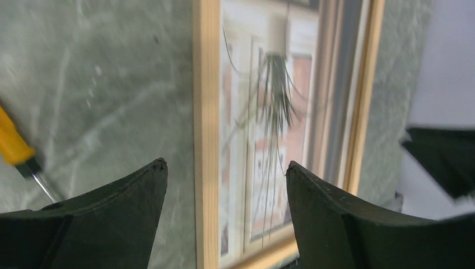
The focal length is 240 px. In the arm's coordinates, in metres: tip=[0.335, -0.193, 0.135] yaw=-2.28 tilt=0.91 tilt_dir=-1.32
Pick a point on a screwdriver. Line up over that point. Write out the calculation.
Screwdriver: pixel (12, 141)
Spot straight below the gripper: (160, 135)
Offset right in the image ~ -0.111 m
Offset up in the image ~ 0.009 m, ignoring height (the point only appears below the landing spot because of the viewpoint)
Image right, in the arm's axes = (cos(yaw), sin(yaw)) = (cos(-2.28), sin(-2.28)) = (-0.651, -0.759)
Image up, in the arm's axes = (-sin(yaw), cos(yaw)) = (0.759, -0.651)
Move = offset right * image right + offset up * image up = -0.111 * (-0.651, -0.759) + 0.009 * (0.759, -0.651) = (0.079, 0.078) m
Target = tip + move = (0.335, -0.193) + (0.079, 0.078) = (0.414, -0.115) m
Length of the move = sqrt(0.079**2 + 0.078**2) = 0.111 m
Lined up before the move (within 0.02 m)? 0.111 >= 0.02, so no
